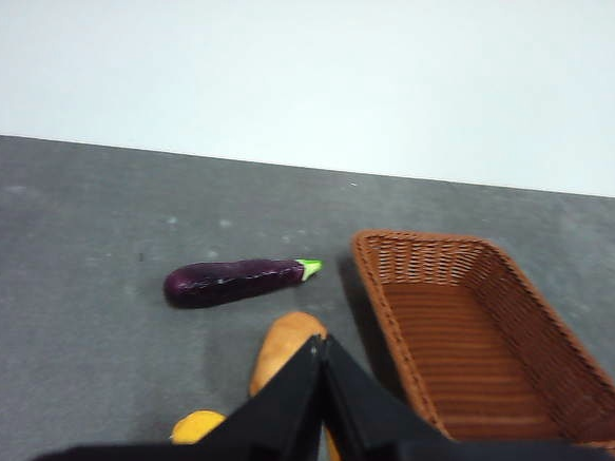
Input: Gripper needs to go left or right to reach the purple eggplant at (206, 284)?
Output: Confirmed: left.
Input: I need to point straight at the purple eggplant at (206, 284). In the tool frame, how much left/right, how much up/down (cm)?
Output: It's 11.1 cm left and 11.7 cm down.
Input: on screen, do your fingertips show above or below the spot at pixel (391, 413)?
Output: The fingertips appear above the spot at pixel (391, 413) in the picture.
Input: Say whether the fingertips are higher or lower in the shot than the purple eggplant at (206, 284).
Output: In the shot, the fingertips appear lower than the purple eggplant at (206, 284).
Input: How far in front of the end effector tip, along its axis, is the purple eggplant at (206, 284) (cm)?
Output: About 30.7 cm.
